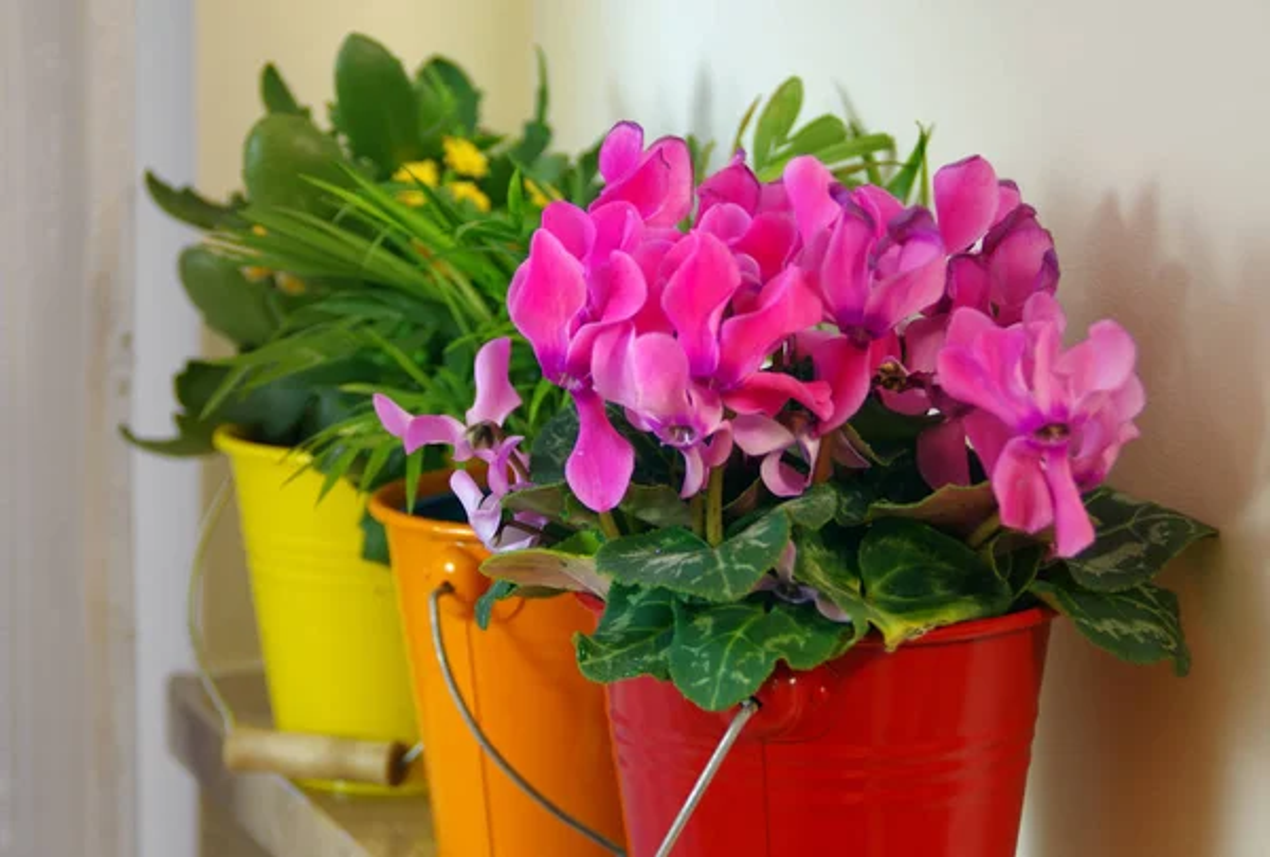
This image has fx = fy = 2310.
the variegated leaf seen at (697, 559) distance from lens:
0.594 m.
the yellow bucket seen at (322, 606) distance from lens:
0.949 m.
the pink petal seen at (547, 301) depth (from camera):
0.605 m.
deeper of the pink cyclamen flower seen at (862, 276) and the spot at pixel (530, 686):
The spot at pixel (530, 686).
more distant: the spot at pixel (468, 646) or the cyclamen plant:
The spot at pixel (468, 646).
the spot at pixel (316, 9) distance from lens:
1.197 m.
